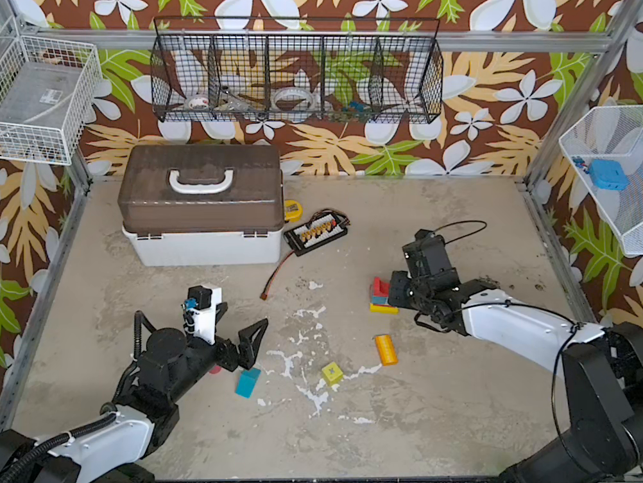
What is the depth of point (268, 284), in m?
1.026
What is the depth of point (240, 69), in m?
1.003
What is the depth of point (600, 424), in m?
0.459
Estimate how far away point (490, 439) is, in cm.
83.4
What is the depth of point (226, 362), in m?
0.761
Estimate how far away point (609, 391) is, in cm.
46.0
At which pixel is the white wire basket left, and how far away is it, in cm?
(31, 97), 87.3 cm
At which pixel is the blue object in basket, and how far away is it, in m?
(608, 174), 0.876 m
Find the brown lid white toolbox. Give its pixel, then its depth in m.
(206, 206), 0.891 m
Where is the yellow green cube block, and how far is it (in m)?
(332, 372), 0.876 m
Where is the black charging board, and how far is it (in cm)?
(326, 225), 111.0 cm
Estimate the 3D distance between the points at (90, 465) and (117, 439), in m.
0.052
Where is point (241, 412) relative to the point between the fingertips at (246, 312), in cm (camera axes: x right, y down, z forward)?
-1.0, 18.8, 2.3
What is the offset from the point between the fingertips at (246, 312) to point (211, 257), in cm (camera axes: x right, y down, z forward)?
-9.1, -8.5, 18.7
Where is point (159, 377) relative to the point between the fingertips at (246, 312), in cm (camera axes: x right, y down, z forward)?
-10.2, 5.3, -20.0
